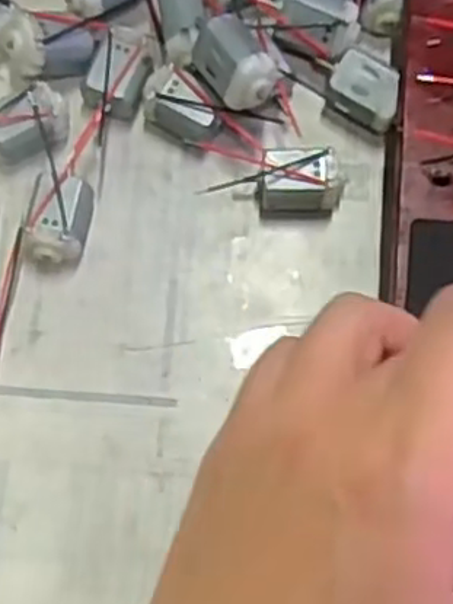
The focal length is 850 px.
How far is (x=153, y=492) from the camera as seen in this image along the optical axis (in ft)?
0.877

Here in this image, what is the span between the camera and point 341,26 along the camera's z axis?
298 mm

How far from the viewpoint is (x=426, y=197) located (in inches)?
10.84

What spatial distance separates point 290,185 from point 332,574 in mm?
145

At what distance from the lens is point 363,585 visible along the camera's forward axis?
0.175m

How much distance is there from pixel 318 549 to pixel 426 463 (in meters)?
0.030

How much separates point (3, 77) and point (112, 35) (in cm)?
4.3

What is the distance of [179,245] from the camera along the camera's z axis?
0.295 m

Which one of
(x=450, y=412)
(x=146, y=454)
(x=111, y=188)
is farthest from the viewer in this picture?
(x=111, y=188)

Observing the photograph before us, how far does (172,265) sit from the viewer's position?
0.293 m

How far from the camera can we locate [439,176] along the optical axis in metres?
0.279

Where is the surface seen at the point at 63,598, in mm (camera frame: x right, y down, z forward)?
(-51, 93, 257)

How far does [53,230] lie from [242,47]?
83 mm

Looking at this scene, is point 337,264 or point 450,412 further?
point 337,264

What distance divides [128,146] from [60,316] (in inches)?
2.58

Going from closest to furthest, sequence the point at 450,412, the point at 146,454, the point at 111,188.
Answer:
1. the point at 450,412
2. the point at 146,454
3. the point at 111,188

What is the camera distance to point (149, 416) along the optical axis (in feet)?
0.909

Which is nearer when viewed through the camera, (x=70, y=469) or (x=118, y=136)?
(x=70, y=469)

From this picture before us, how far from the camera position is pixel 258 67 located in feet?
0.919

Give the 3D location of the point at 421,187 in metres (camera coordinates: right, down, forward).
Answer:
(0.061, -0.035, 0.277)

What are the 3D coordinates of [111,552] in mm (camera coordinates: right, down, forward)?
(-36, 79, 261)
